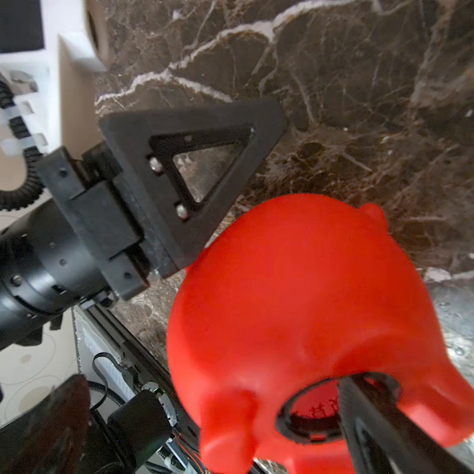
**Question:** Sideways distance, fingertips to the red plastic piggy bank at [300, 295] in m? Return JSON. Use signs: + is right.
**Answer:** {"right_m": 0.029}

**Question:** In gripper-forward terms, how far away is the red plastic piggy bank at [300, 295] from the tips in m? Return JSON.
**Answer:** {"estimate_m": 0.011}

